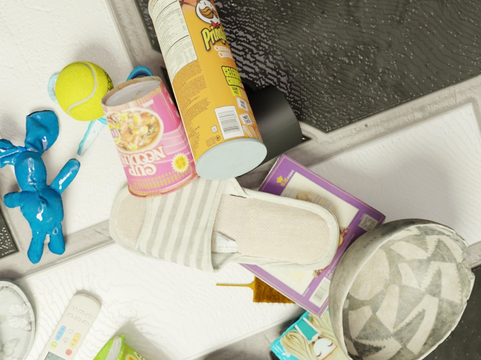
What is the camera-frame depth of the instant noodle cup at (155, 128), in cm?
62.8
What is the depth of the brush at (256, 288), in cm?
72.4
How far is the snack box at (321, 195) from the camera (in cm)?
68.3
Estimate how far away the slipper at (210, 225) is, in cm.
65.6
